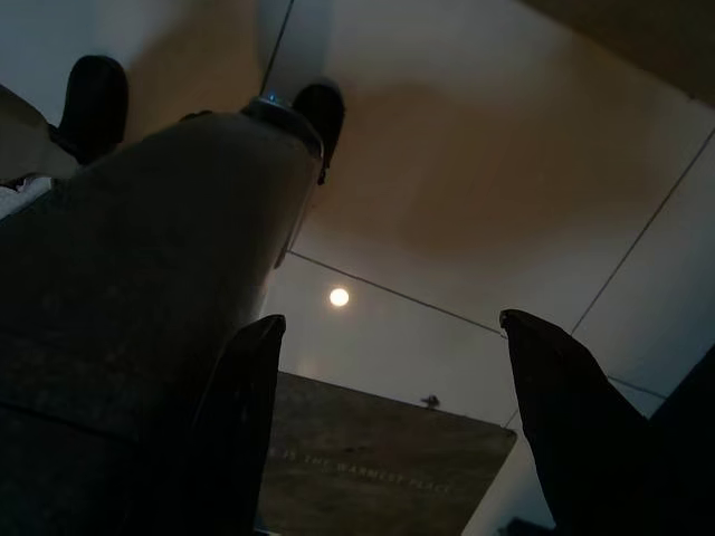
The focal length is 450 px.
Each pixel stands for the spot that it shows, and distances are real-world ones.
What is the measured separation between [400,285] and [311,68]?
314 millimetres

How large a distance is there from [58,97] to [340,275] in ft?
1.354

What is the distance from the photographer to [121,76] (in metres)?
0.536

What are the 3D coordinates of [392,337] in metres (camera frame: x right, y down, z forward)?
(0.057, 0.122, 0.692)

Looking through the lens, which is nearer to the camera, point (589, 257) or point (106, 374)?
point (106, 374)

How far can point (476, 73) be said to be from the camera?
544mm

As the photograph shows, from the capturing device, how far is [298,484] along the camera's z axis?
791 millimetres

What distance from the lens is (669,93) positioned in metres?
0.560

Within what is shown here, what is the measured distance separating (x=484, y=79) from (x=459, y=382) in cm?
45.2

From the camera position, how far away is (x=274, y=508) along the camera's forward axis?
810mm

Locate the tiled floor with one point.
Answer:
(469,146)

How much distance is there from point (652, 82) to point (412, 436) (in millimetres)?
617

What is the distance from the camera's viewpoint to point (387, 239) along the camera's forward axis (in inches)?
24.87

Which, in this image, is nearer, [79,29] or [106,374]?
[106,374]

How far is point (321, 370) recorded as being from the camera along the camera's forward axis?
708 mm

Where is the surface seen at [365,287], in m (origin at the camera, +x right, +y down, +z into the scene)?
(0.016, 0.043, 0.660)

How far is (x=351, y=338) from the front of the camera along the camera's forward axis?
690mm

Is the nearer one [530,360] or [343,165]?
[530,360]
